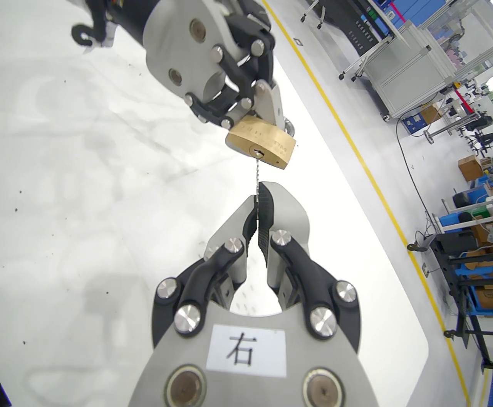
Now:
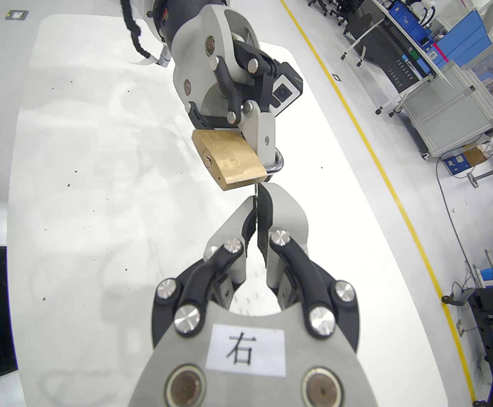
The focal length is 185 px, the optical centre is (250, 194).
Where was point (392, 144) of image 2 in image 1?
[356, 109]
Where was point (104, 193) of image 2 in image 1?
[61, 211]
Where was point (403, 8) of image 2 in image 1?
out of view
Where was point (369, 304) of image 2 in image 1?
[353, 272]
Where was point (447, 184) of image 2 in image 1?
[406, 143]
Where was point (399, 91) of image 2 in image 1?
[360, 55]
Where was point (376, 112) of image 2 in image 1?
[340, 77]
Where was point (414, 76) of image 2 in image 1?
[374, 38]
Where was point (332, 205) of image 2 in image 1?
[311, 183]
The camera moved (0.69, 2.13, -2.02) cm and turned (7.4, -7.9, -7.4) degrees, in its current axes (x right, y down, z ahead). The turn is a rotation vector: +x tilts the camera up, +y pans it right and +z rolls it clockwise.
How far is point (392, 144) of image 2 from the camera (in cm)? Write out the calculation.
Match in image 1: (356, 109)
Lens distortion: small
Without the rotation = (356, 109) rotated by (-7.4, 7.9, 7.4) degrees = (396, 146)
Shift in x = 396 - 392 = 4 px, too small to triangulate
Estimated depth ≈ 212.5 cm
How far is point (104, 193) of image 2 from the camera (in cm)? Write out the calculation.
Match in image 1: (61, 211)
Lens distortion: too large to triangulate
Estimated depth ≈ 24.0 cm
